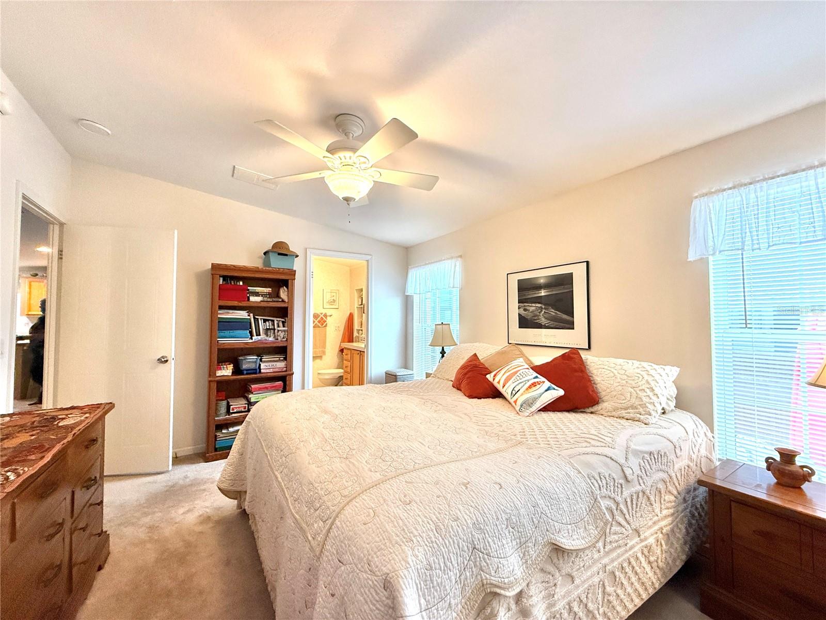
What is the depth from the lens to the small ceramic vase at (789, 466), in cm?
146.4
